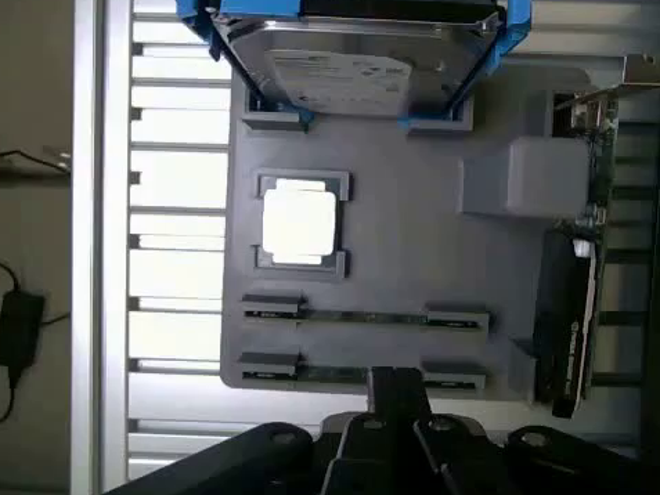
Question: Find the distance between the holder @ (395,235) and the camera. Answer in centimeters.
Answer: 33.0 centimeters

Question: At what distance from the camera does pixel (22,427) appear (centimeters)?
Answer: 129.9 centimeters

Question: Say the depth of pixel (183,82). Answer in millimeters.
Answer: 341 millimeters

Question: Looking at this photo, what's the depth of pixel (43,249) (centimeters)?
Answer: 125.8 centimeters

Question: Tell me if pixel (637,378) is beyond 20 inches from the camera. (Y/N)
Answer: N

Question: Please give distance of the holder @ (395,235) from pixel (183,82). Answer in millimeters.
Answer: 164 millimeters

